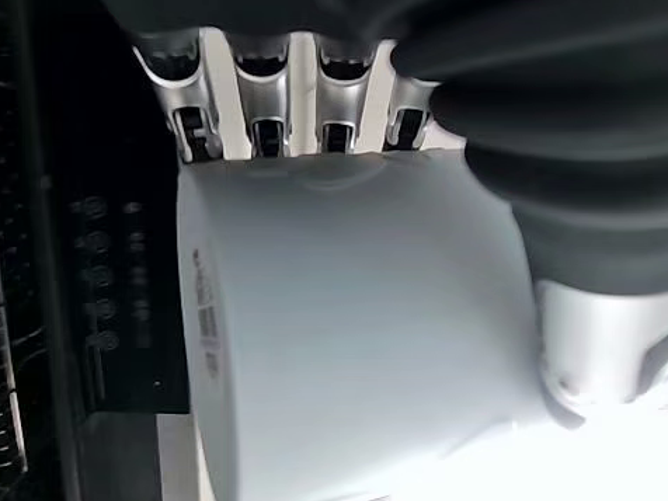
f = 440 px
> Depth-wise, how much farther is the spot at pixel (105, 244) than the spot at pixel (302, 24)?
23.8 cm
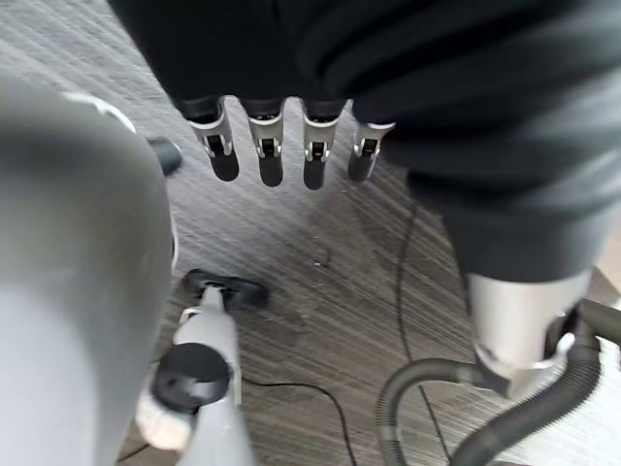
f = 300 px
> Depth-wise, how much farther is the spot at pixel (76, 69) than the spot at pixel (56, 189)?
33.4 cm
